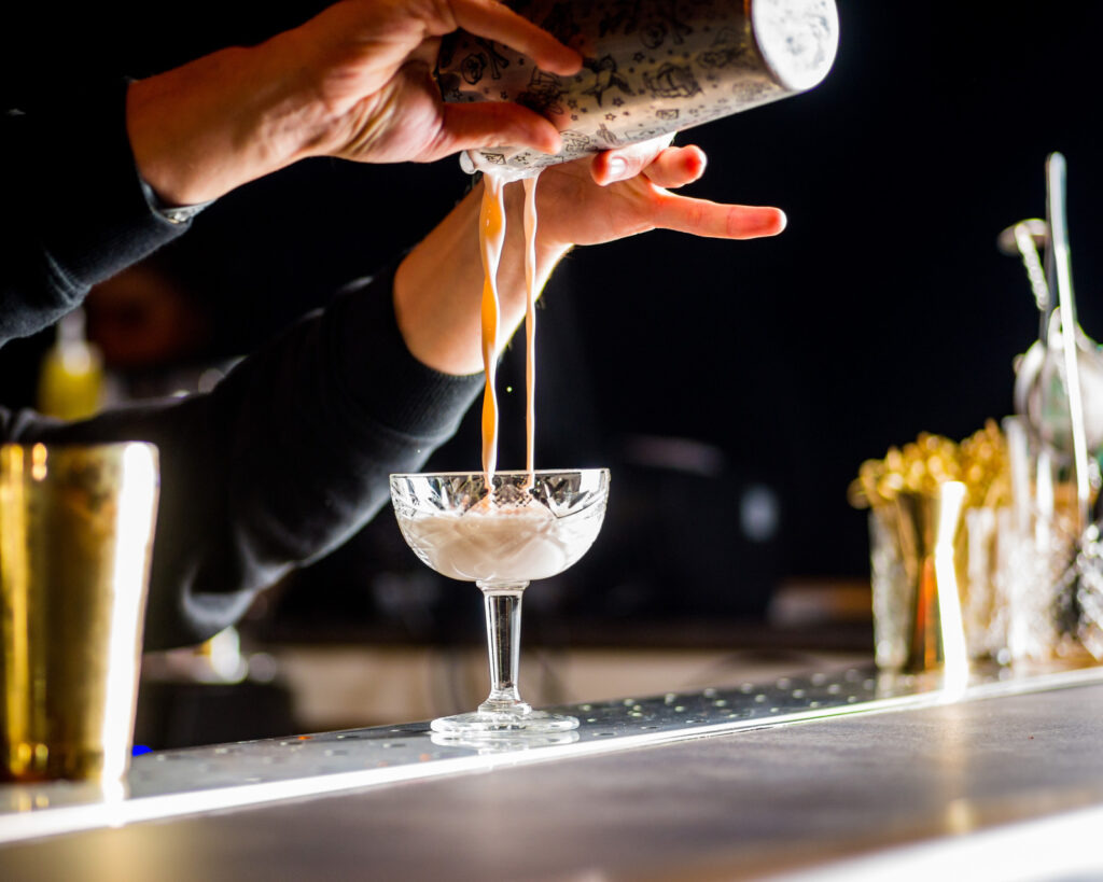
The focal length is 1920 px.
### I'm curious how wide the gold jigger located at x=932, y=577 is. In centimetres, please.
3.7 cm

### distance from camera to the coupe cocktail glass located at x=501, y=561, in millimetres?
910 mm

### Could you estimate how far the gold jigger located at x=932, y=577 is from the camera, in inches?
49.0 in

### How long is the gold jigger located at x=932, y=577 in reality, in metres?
0.119 m

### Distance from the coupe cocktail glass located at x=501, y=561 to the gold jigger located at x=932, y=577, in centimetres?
43.1 cm

